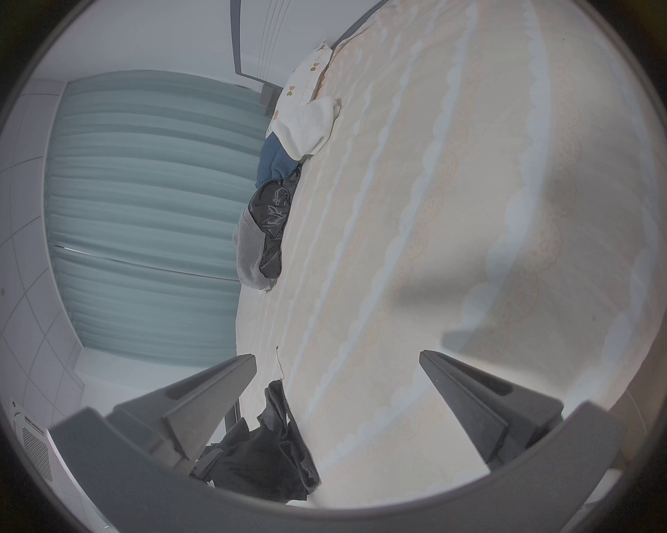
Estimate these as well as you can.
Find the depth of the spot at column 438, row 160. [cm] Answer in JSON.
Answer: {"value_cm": 11.4}
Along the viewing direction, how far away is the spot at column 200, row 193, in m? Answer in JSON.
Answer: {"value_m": 1.204}
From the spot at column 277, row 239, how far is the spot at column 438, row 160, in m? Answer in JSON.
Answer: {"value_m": 0.406}
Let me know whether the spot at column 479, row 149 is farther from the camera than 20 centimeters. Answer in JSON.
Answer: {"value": false}
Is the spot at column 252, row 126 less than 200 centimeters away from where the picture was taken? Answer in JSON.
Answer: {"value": true}
